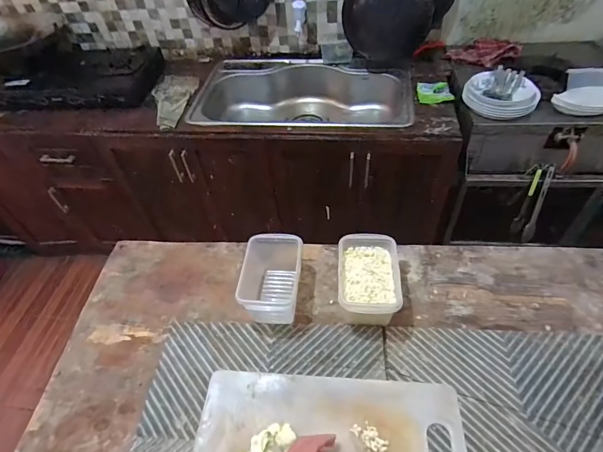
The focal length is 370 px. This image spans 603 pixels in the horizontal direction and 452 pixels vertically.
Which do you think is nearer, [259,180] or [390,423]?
[390,423]

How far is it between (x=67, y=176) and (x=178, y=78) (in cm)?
68.3

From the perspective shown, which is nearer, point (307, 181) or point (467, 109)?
point (467, 109)

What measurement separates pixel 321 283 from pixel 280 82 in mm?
1217

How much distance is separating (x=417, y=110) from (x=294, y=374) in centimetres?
105.0

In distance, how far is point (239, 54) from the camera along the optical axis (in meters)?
1.684

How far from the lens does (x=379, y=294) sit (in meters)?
0.631

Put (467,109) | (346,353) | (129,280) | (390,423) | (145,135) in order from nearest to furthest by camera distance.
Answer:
(390,423)
(346,353)
(129,280)
(467,109)
(145,135)

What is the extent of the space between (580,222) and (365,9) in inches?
44.37

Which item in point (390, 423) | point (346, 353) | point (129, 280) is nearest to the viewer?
point (390, 423)

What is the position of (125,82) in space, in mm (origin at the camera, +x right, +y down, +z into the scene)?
(-722, -587, 1516)

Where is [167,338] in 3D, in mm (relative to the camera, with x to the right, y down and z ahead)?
(-250, 211, 693)

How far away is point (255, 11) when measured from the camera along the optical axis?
1.526 m

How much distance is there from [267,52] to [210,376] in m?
1.463

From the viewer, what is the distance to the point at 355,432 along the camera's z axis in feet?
1.828

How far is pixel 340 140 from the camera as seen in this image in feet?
4.460

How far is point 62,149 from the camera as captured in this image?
5.241 ft

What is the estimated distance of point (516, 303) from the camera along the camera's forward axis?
69.0 centimetres

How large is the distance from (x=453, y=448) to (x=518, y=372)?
0.168 m

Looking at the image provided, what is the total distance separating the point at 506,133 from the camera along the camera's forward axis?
4.025 feet

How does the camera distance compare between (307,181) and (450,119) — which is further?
(307,181)

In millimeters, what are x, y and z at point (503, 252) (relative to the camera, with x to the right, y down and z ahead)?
(419, 55, 770)

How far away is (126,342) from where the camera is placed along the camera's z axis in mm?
703
